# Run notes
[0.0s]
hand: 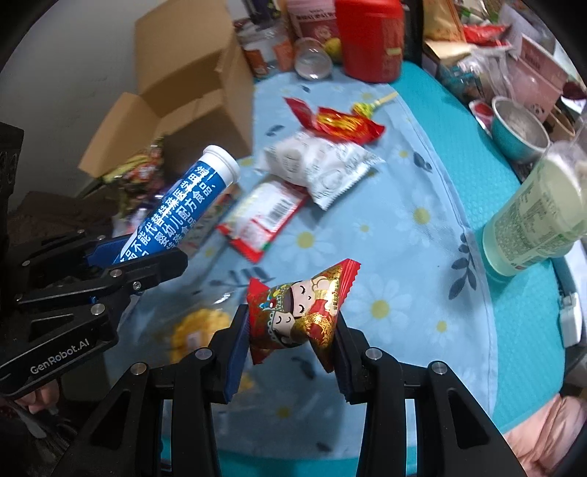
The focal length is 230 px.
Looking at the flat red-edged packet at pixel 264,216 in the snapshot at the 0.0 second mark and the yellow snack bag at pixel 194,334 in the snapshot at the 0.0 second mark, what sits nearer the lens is the yellow snack bag.
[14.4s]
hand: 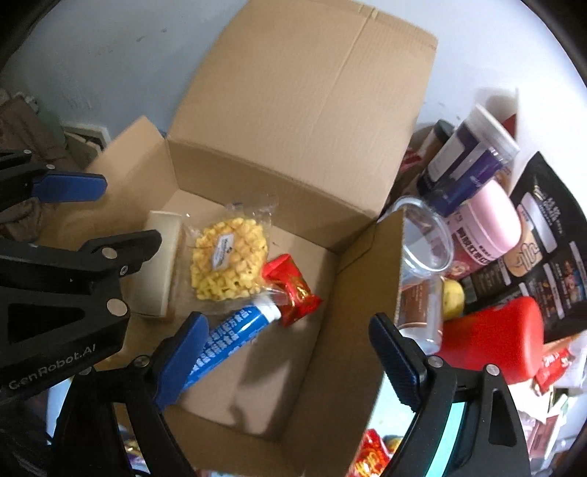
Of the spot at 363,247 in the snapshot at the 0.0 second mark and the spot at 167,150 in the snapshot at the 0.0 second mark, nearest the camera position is the spot at 363,247 in the snapshot at the 0.0 second mark.
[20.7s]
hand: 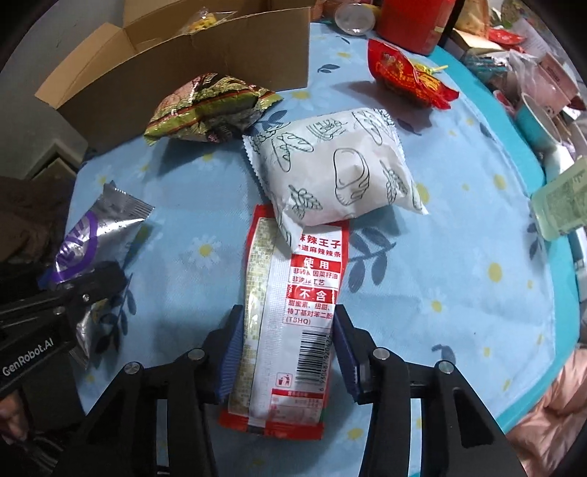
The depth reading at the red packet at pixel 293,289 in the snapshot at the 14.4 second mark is 210 mm.
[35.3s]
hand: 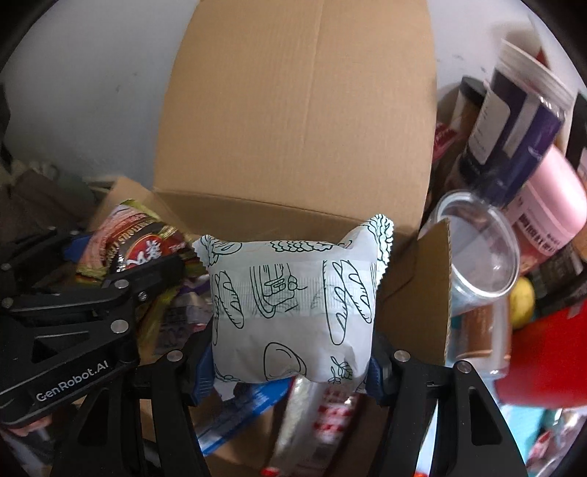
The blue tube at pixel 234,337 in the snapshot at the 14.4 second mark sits 183 mm from the camera.
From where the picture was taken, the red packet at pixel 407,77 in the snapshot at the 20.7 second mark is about 133 mm away.
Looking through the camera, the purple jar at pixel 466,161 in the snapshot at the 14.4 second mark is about 141 mm away.
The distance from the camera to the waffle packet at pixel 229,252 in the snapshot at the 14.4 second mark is 199 mm.
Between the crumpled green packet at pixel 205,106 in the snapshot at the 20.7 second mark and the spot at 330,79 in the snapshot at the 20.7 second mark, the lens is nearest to the crumpled green packet at pixel 205,106 in the snapshot at the 20.7 second mark.
